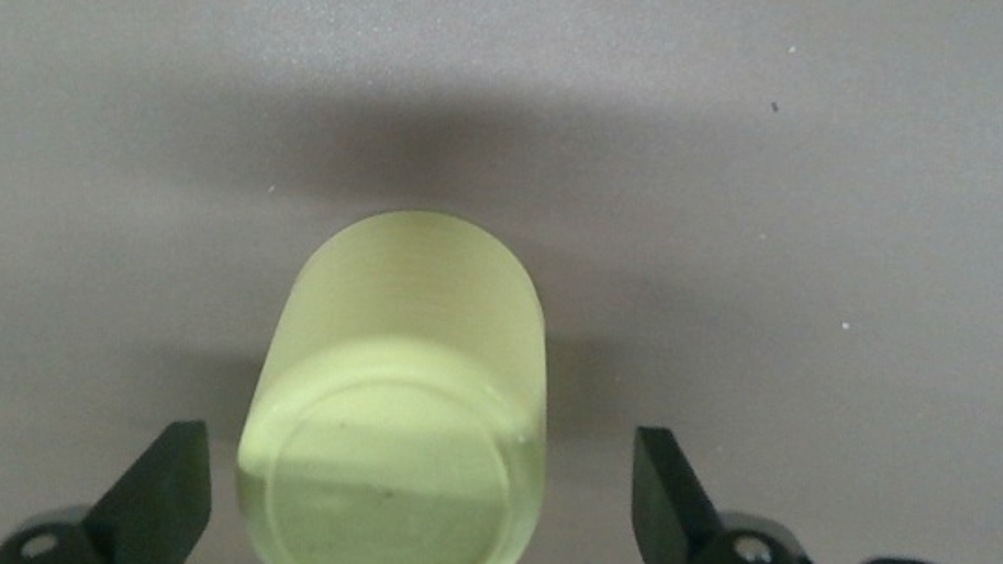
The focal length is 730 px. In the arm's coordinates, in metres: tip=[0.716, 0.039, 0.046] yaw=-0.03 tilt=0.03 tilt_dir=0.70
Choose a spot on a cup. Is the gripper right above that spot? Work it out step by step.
Cup: pixel (396, 413)
Going straight down, the gripper lands at: (427, 445)
Error right in the picture ≈ -0.004 m
Error up in the picture ≈ 0.023 m
Picture right, in the arm's axes = (cos(yaw), sin(yaw)) = (cos(-0.03), sin(-0.03)) = (1.000, -0.030)
Picture up, in the arm's axes = (-sin(yaw), cos(yaw)) = (0.030, 1.000)
Move = error right × picture right + error up × picture up = -0.004 × (1.000, -0.030) + 0.023 × (0.030, 1.000) = (-0.003, 0.023) m
Target = tip + move = (0.716, 0.039) + (-0.003, 0.023) = (0.713, 0.062) m
Distance to move = √((-0.003)² + 0.023²) = 0.023 m
Lined up (within 0.02 m)? 0.023 ≥ 0.02, so no
